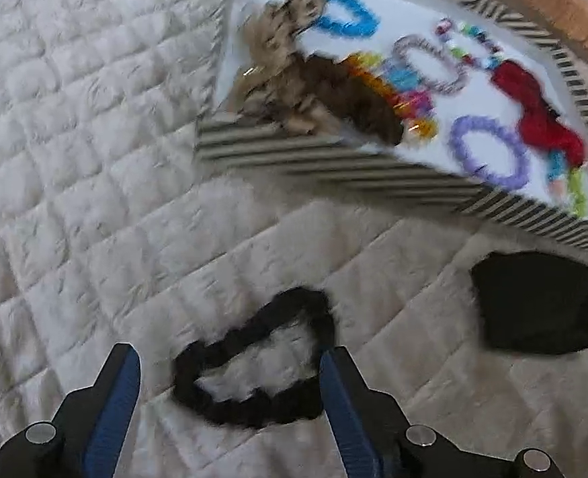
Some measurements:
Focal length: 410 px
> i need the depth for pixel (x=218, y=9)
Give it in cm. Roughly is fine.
26 cm
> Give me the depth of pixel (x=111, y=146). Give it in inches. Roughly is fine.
7 in
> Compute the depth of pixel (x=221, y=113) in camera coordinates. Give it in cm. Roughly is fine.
17 cm
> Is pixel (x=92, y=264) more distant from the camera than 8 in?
no
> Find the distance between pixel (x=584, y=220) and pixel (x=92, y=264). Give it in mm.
278 mm
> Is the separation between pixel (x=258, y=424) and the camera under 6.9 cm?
no
